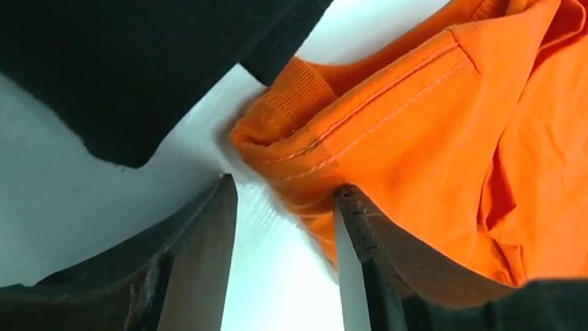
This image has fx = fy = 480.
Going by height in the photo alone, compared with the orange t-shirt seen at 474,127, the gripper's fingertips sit lower.
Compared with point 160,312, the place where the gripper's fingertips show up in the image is higher.
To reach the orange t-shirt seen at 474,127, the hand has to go right.
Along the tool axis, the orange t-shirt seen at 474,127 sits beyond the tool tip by 4.8 cm.
